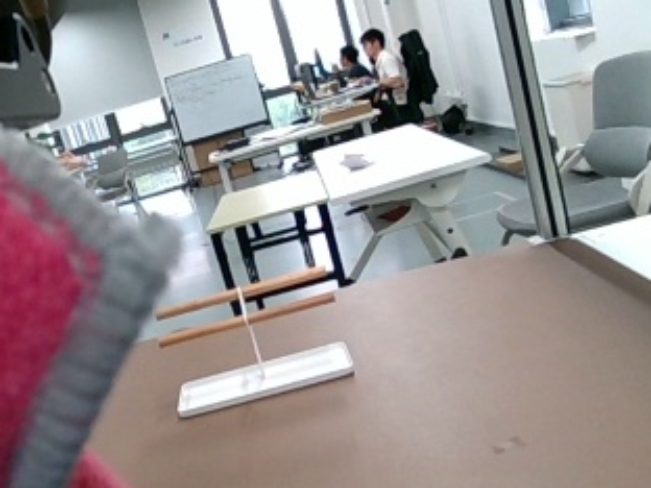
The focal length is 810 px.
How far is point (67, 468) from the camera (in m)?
0.111
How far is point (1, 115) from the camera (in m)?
0.208
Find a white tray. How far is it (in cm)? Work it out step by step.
Position in the image: (318, 366)
Opposite edges: (180, 401), (351, 357)
Span in the image = √((351 − 180)² + (401 − 357)²) = 177 px
Physical span ≈ 23.1 cm
Depth = focal length × physical span ÷ span in the image = 810 × 23.1 ÷ 177 = 105.7 cm
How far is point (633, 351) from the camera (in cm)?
87.2
